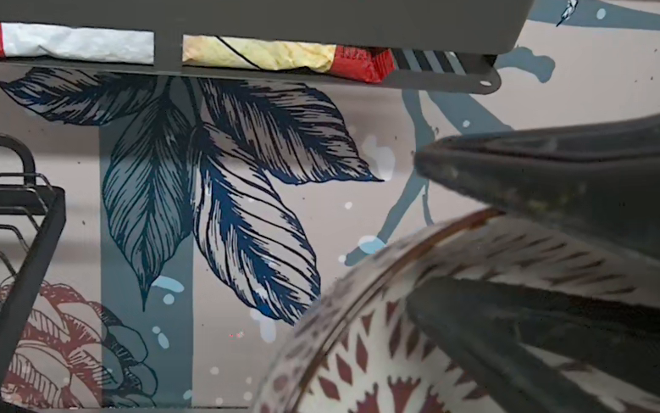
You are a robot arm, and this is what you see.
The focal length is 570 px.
Q: distance camera the surface at (564, 103)
A: roughly 54.3 centimetres
Q: How far away does the surface at (47, 171) sit from the point where this was shot?
A: roughly 45.5 centimetres
Q: What's the z-distance of the surface at (62, 285) from the camera?
A: roughly 49.1 centimetres
Q: Camera-to-surface at (155, 60) range?
A: roughly 29.6 centimetres
Q: The surface at (62, 285) is how far from the surface at (155, 60)?
A: roughly 28.5 centimetres
Q: So is the surface at (210, 259) further from the camera than 40 centimetres, would you say?
A: yes
